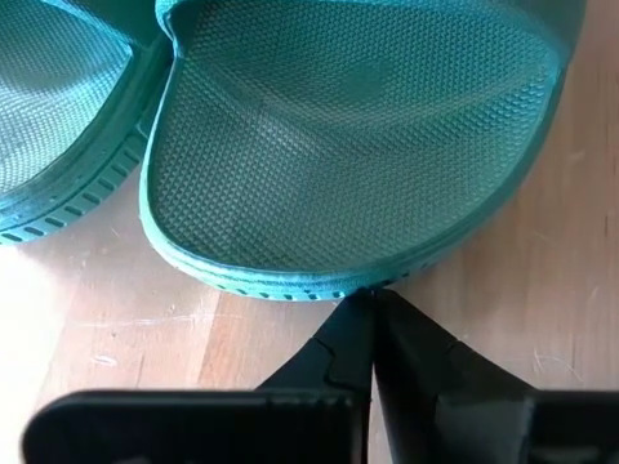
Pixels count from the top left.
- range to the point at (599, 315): 99 millimetres
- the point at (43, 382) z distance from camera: 122 millimetres
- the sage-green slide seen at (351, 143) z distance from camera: 114 millimetres
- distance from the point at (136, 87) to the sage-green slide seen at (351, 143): 67 millimetres
